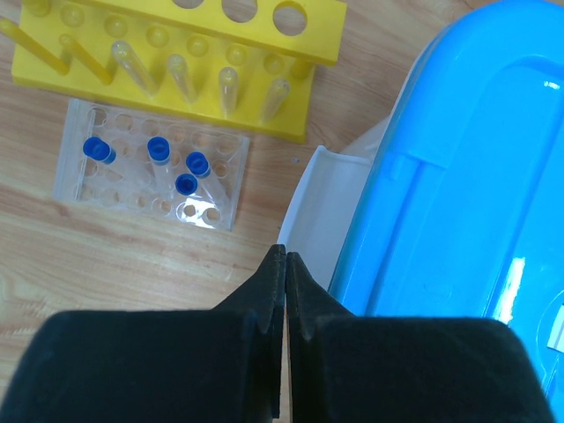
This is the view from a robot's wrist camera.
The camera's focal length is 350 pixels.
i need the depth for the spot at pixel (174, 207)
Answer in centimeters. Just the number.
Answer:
29.3
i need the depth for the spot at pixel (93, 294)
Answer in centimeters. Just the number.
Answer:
28.7
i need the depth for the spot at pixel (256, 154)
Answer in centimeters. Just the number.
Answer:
30.5
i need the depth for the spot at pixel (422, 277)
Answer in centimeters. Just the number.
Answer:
13.7
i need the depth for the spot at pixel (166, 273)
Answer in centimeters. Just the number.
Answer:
29.6
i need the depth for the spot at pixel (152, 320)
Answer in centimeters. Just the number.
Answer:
3.4
